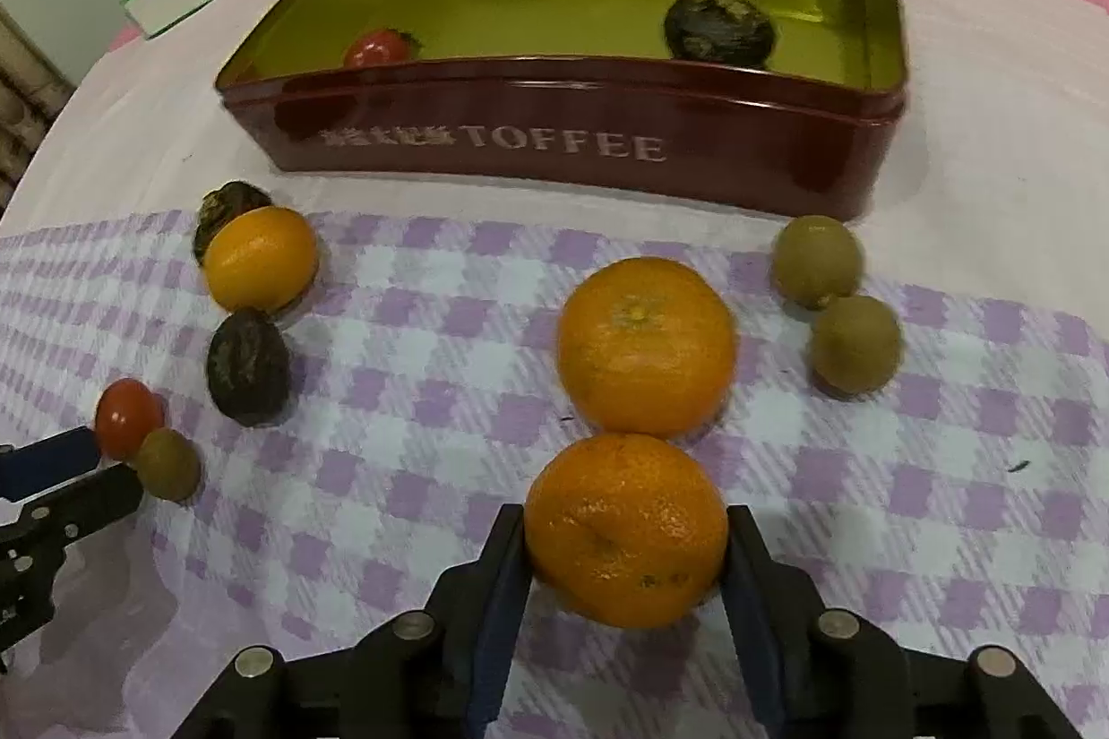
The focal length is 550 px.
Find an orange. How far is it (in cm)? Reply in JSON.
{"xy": [623, 513], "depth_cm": 9.8}
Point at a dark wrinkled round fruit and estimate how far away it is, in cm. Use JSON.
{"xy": [250, 364], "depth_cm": 13.4}
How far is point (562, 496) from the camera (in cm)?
10.3
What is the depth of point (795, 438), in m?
0.131
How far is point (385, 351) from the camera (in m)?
0.154
